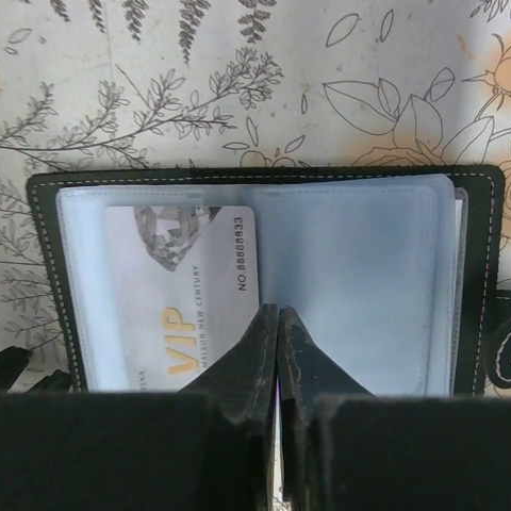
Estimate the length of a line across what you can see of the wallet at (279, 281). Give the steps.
Real span ≈ 16.0 cm
Edges: (51, 284), (495, 280)
Span in pixels = √((495 − 51)² + (284 − 280)²) = 444 px
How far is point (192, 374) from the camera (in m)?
0.170
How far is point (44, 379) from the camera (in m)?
0.183
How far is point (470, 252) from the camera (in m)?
0.150
